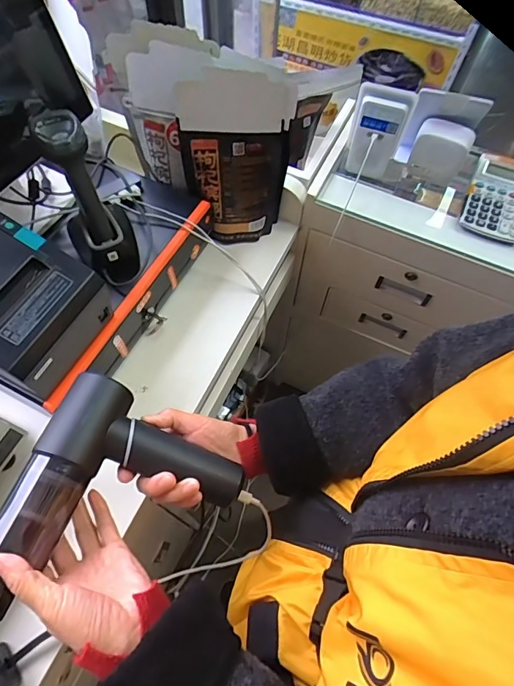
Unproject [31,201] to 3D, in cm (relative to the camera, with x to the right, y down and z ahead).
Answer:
(-33.2, -20.8, 61.5)

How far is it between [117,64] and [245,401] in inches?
34.73

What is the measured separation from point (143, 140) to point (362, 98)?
34.5cm

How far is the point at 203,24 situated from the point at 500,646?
1.561m

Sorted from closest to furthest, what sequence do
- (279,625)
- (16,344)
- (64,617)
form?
(64,617) → (279,625) → (16,344)

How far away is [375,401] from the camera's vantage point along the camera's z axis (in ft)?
1.434

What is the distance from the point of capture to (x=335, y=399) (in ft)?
1.453

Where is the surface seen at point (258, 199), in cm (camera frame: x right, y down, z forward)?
(0.3, -23.9, 69.9)

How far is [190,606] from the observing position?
0.313 metres

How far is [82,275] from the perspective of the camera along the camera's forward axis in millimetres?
486

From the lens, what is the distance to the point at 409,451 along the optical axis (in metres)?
0.301

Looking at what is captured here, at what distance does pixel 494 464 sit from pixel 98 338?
0.491m

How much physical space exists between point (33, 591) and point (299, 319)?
878 mm

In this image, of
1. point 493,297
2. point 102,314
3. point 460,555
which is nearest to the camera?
point 460,555

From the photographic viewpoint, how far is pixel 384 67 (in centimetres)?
159.2

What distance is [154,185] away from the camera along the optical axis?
0.694m

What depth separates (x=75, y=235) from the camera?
0.613 m

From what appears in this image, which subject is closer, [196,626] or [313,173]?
[196,626]

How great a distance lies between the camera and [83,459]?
36.2 centimetres

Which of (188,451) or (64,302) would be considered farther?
(64,302)

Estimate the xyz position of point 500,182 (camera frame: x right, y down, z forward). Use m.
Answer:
(0.399, -0.262, 0.686)

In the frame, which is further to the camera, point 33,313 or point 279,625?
point 33,313

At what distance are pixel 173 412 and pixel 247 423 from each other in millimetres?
87
